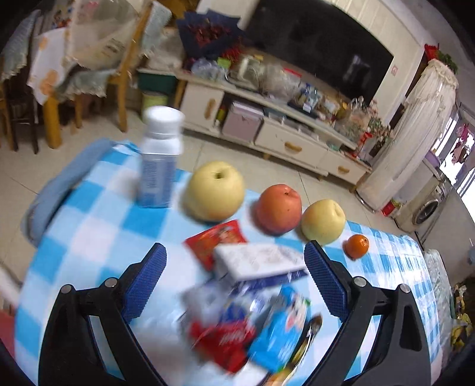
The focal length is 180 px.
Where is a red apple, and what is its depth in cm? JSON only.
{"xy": [279, 208], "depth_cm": 25.3}
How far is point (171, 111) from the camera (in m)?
0.171
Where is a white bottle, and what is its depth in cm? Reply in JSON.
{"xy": [160, 163], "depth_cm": 18.6}
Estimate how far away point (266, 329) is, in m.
0.139
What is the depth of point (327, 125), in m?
1.228
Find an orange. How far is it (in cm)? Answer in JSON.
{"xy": [356, 246], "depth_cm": 29.3}
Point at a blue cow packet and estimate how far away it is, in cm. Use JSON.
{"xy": [285, 330], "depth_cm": 14.2}
